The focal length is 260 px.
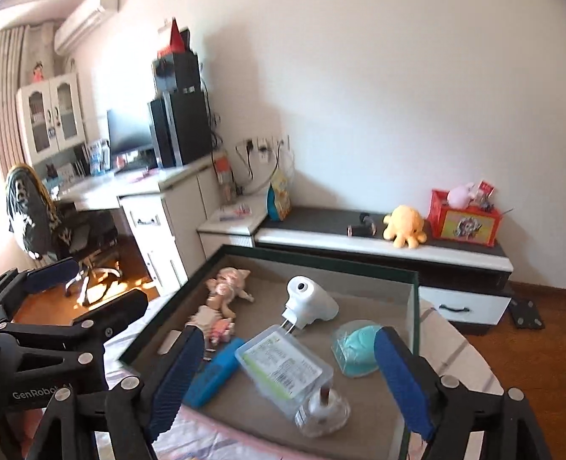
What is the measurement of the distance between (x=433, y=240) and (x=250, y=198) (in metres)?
0.953

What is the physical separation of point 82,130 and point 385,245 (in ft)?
8.230

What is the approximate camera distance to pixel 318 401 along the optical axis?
16.5 cm

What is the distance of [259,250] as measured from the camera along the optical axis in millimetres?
369

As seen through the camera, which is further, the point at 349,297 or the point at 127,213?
the point at 127,213

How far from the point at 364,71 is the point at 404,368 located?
4.159 feet

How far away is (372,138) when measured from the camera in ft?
3.757

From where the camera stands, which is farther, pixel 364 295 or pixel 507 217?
pixel 507 217

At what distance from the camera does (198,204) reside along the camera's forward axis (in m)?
1.229

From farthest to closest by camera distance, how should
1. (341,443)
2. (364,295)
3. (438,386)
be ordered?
(364,295), (341,443), (438,386)

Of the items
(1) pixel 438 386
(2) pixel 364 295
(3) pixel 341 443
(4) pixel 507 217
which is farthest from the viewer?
(4) pixel 507 217

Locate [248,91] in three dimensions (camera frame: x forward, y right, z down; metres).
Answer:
(1.220, -0.178, -0.732)

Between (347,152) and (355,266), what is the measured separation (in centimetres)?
101.7

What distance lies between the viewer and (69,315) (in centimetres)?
128.6

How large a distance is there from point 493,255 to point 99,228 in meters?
2.295

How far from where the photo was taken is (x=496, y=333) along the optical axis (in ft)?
3.045

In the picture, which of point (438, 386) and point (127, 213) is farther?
point (127, 213)

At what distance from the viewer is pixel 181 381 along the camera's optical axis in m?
0.079

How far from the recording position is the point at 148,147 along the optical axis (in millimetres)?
1372

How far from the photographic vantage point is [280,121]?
4.105 feet

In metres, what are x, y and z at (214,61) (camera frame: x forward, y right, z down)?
(1.182, -0.375, -0.939)

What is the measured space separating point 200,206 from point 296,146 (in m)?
0.567

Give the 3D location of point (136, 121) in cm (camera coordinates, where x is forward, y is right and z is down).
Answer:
(131.3, -88.1, -68.5)
